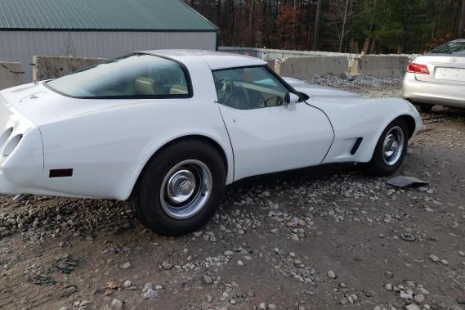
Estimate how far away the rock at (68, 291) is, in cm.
257.6
